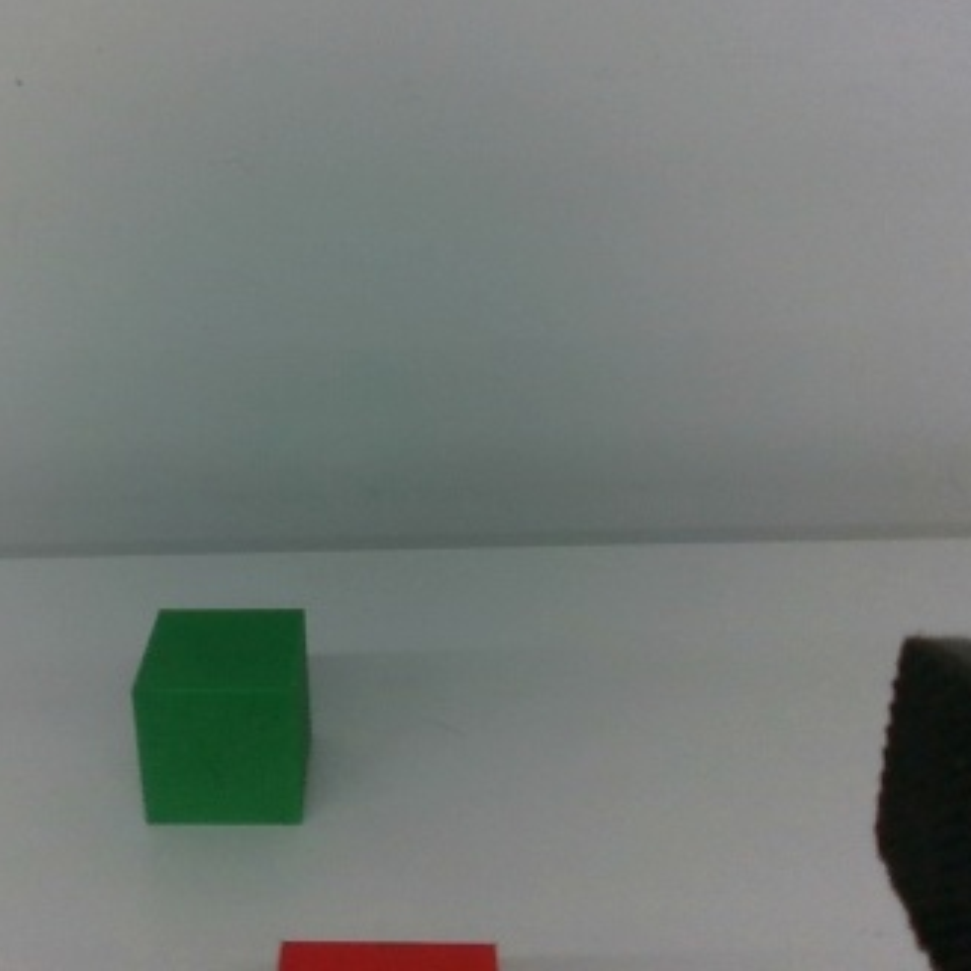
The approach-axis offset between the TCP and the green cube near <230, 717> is 26cm.
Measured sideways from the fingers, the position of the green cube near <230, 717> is 4cm left.
